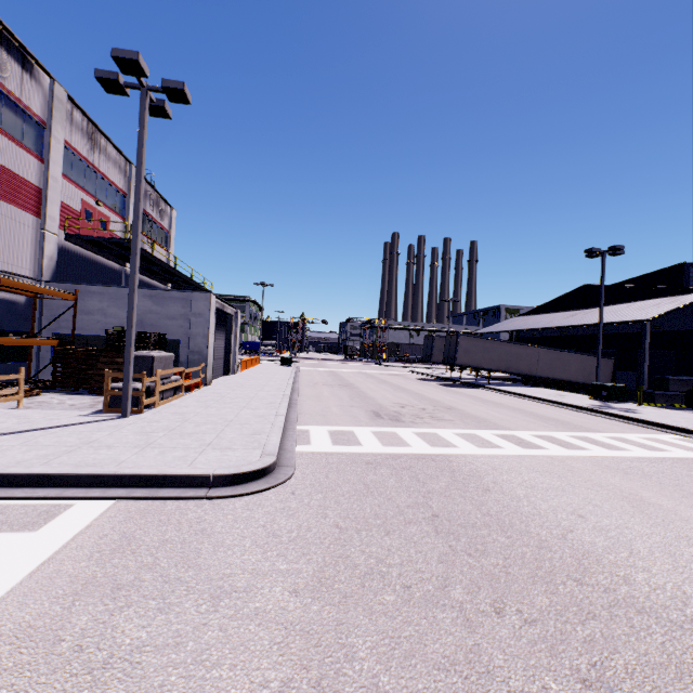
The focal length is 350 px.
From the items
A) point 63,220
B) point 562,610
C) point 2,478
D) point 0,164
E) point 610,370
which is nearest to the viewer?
point 562,610

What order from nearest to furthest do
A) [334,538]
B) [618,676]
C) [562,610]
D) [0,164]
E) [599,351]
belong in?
[618,676] → [562,610] → [334,538] → [0,164] → [599,351]

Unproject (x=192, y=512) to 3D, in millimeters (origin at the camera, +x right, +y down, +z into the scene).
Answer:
(-2355, 2537, 5289)

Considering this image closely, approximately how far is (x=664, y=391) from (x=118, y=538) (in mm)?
29827

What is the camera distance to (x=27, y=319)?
16562 mm

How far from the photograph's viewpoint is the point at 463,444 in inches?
403

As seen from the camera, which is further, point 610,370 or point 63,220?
point 610,370

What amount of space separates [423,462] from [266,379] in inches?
670

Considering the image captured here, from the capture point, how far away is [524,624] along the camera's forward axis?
3.43 metres

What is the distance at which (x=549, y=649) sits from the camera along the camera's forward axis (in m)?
3.15

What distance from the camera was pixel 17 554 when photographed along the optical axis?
4.06 m

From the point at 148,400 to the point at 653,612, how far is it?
12.2 meters

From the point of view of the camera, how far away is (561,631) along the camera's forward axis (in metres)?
3.36

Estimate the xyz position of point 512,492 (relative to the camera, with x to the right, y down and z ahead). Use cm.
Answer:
(326, 286, 680)

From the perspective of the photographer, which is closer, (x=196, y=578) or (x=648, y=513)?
(x=196, y=578)

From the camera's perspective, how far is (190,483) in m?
6.09

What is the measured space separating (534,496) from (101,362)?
16914mm

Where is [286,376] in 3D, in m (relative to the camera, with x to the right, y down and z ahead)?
(-4.70, 2.33, 27.08)

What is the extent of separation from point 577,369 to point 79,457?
36.1m

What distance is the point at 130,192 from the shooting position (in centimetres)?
2506

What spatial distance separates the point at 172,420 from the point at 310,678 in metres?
8.79

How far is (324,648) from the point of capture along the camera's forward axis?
3.03 m

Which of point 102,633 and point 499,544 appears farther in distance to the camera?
point 499,544
